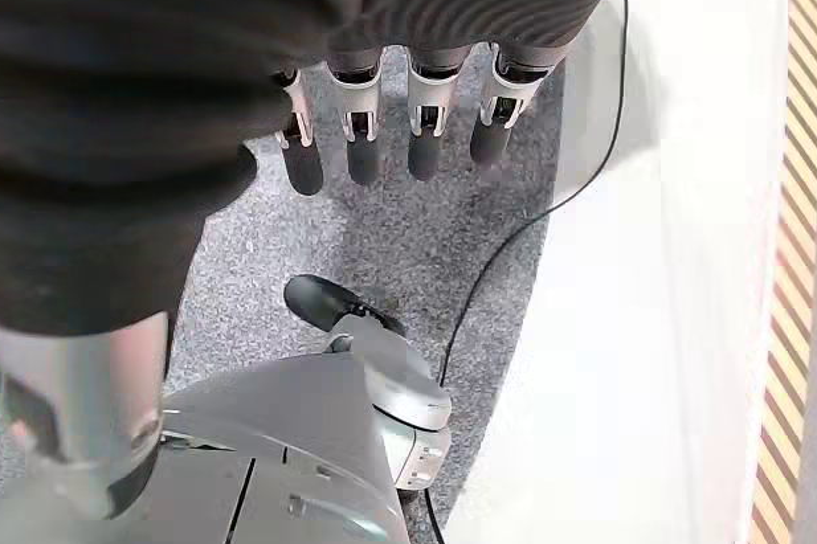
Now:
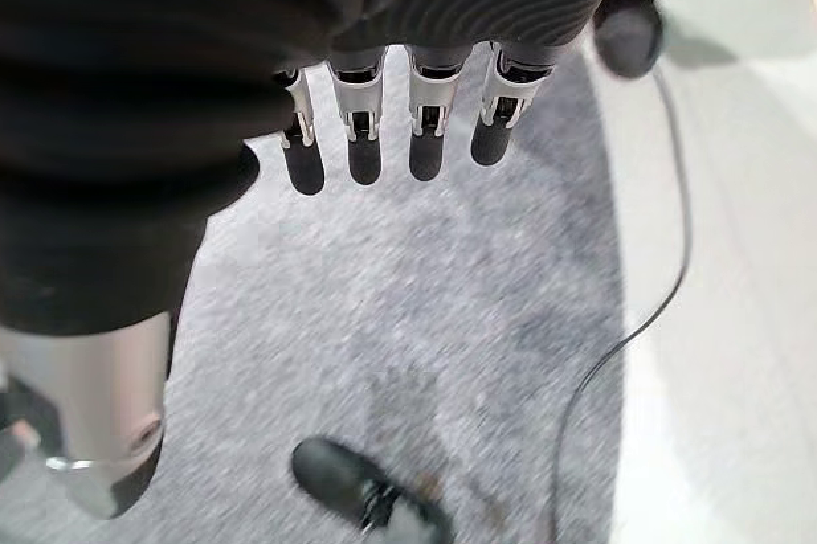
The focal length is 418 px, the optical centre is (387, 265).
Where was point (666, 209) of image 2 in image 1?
[603, 101]
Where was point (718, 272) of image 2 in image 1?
[632, 158]
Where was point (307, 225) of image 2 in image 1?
hidden
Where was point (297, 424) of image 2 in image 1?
[285, 266]
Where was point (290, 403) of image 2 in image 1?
[279, 249]
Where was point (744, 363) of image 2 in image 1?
[635, 230]
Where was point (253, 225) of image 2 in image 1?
hidden
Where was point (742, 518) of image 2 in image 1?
[610, 337]
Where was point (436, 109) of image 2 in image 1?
on the gripper
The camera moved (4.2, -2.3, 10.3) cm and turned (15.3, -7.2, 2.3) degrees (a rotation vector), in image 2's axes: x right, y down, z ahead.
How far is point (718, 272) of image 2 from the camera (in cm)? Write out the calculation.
Match in image 1: (632, 158)
Lens distortion: small
Corrected for the turn = (632, 158) rotated by (-15.3, 7.2, -2.3) degrees = (695, 257)
Parallax in x = 695 - 718 = -23 px
Pixels from centre = 695 - 387 = 308 px
Depth = (focal length * move right - pixels from centre * move ahead) / parallax = (418 * 4.2 - 308 * 10.3) / (-23) = (1755.6 - 3172.4) / (-23) = -1416.8 / (-23) = 61.6 cm
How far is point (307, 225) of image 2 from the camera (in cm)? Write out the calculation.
Match in image 1: hidden, so can't triangulate
Depth: about 62.5 cm
